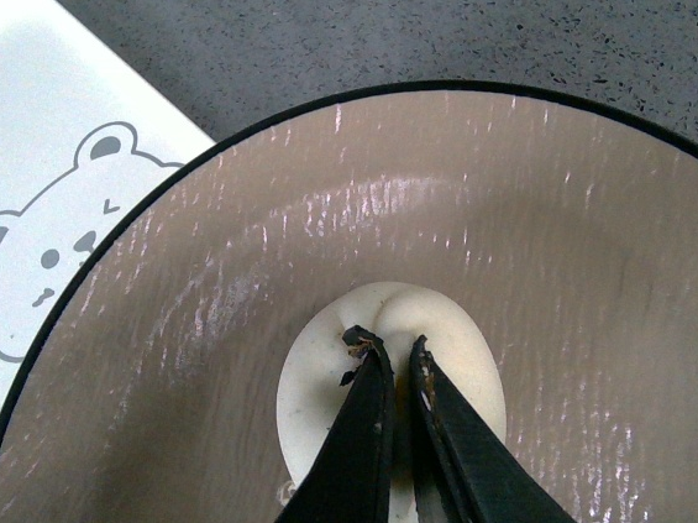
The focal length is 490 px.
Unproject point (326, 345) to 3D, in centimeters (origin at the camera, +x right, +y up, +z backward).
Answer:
(-0.5, -1.8, -10.7)

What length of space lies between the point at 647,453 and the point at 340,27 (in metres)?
0.22

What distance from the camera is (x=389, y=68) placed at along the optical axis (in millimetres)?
226

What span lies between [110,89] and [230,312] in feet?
0.57

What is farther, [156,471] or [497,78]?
[497,78]

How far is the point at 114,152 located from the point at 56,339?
5.01 inches

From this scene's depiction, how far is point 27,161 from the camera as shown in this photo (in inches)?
10.16

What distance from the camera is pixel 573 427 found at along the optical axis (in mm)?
127

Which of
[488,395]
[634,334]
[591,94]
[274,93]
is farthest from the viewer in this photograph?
[274,93]

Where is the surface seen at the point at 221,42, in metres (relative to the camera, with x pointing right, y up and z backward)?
(-0.068, 0.117, -0.263)

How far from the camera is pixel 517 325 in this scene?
0.14 meters

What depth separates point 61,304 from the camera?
14.8 cm

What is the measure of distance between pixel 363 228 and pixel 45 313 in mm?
146

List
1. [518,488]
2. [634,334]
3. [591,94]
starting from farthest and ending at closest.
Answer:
[591,94]
[634,334]
[518,488]

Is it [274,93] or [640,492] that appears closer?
[640,492]

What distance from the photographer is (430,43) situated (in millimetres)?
227

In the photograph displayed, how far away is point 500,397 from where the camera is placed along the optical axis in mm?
107

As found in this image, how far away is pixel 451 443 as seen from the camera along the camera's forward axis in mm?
71

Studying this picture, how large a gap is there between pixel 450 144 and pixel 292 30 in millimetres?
148

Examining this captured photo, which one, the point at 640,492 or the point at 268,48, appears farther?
the point at 268,48

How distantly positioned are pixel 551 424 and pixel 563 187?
6.4 centimetres

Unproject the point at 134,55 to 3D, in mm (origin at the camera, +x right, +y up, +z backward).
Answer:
(-121, 116, -276)

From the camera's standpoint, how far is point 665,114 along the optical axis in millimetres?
185
